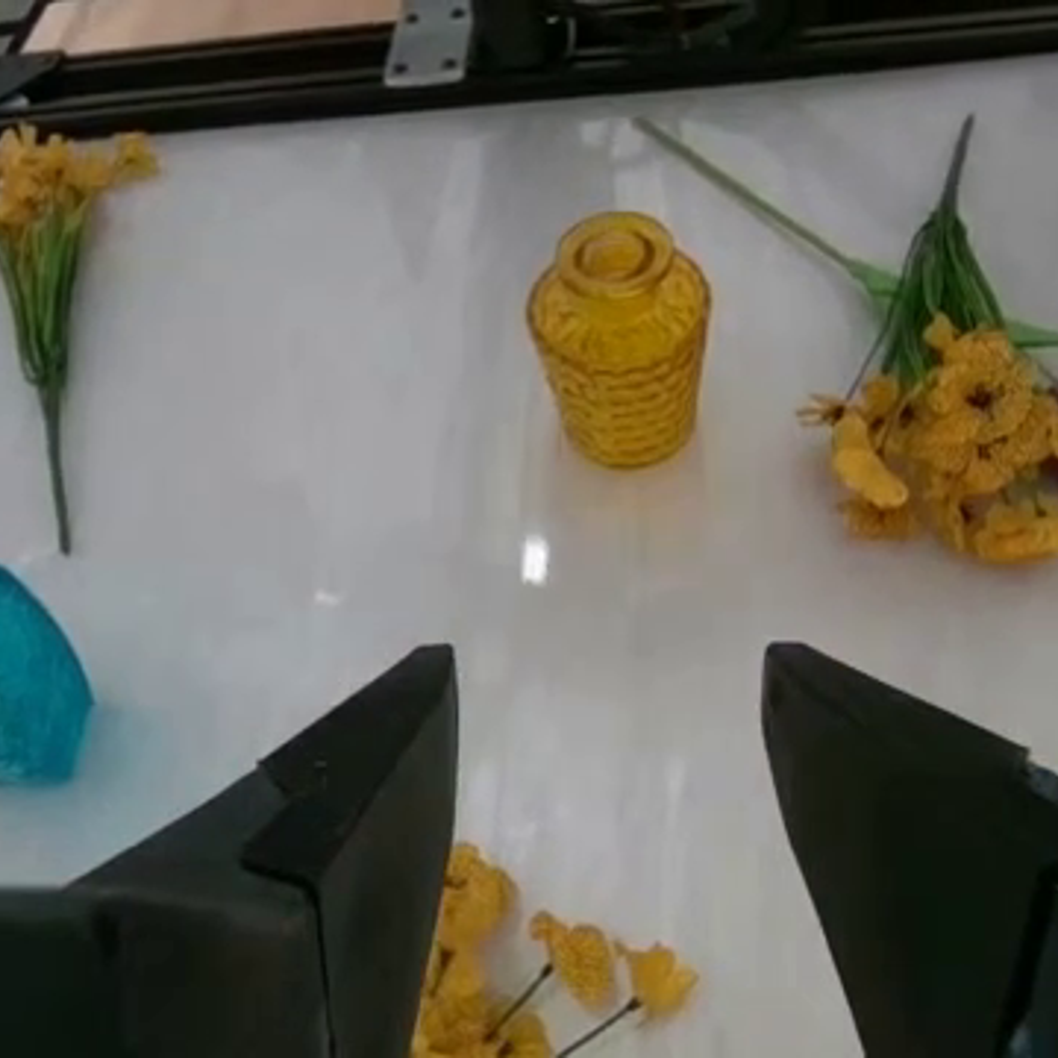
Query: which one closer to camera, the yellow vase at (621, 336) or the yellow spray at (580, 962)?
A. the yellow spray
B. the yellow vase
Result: A. the yellow spray
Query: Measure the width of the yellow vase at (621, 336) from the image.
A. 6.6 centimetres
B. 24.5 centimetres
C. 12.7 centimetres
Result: A. 6.6 centimetres
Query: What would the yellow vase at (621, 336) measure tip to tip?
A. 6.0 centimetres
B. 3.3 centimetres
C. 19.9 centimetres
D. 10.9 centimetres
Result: D. 10.9 centimetres
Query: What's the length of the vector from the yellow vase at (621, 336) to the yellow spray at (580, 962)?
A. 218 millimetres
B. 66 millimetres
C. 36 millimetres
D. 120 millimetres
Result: A. 218 millimetres
